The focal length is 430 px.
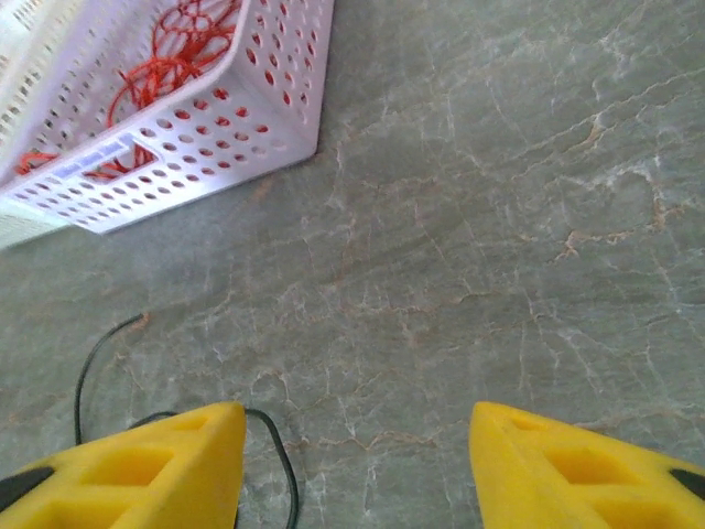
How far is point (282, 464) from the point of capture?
0.20 m

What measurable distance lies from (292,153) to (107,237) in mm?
213

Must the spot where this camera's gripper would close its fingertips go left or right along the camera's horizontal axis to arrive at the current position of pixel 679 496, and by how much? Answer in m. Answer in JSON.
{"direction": "right", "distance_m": 0.043}

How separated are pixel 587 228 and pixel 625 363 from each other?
0.174 ft

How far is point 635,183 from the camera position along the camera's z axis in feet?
0.54

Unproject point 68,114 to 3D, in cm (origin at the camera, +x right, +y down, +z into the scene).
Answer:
(-25.2, -12.8, 37.2)

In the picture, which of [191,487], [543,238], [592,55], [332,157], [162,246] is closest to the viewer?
[191,487]

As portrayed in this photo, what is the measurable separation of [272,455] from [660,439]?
6.03 inches

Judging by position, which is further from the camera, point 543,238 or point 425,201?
point 425,201

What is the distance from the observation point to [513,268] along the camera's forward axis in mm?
177

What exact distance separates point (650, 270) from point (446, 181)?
95 millimetres

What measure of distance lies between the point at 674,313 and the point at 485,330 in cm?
6.3

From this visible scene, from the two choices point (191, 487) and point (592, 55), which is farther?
point (592, 55)

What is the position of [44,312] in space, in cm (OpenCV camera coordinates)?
(-27.5, 4.5, 37.6)

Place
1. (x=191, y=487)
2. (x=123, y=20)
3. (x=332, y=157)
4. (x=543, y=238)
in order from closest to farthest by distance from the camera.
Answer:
(x=191, y=487), (x=543, y=238), (x=332, y=157), (x=123, y=20)

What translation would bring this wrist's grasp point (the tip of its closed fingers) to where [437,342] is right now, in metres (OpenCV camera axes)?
(0.034, -0.001, 0.088)

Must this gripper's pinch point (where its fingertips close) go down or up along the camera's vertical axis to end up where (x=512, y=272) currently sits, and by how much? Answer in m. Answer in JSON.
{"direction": "up", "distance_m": 0.030}

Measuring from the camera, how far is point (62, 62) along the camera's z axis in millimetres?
376

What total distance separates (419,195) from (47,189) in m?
0.26

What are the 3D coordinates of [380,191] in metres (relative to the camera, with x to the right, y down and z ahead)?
(0.013, -0.037, 0.231)

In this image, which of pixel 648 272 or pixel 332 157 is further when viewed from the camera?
pixel 332 157

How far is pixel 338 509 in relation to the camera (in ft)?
0.57

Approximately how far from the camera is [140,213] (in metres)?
0.33

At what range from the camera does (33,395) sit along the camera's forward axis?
1.082ft

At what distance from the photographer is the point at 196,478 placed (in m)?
0.07

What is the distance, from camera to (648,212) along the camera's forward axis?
15.9cm

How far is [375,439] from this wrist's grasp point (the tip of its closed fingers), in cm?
9.3
